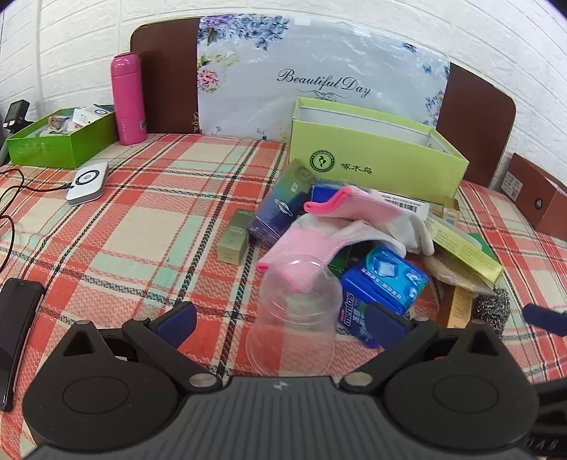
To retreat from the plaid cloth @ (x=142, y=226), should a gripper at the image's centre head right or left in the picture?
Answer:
right
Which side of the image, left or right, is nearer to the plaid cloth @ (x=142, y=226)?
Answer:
left
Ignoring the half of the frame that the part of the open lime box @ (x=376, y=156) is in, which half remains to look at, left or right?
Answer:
left
